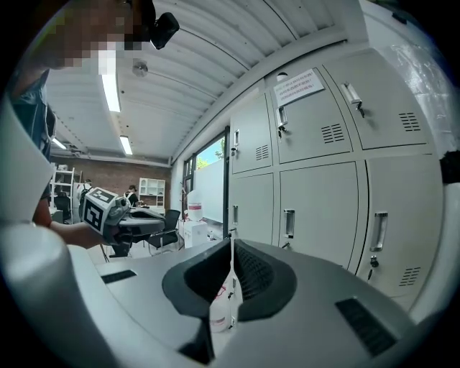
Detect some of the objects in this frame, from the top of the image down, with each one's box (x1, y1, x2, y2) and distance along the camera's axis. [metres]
- gray metal locker: [272, 69, 351, 163]; 0.319 m
- gray metal locker: [231, 94, 272, 174]; 0.553 m
- gray metal locker: [229, 173, 274, 244]; 0.523 m
- white cabinet: [139, 178, 165, 208]; 4.216 m
- white plastic container: [187, 190, 203, 222]; 1.713 m
- black office chair: [147, 210, 180, 251]; 1.961 m

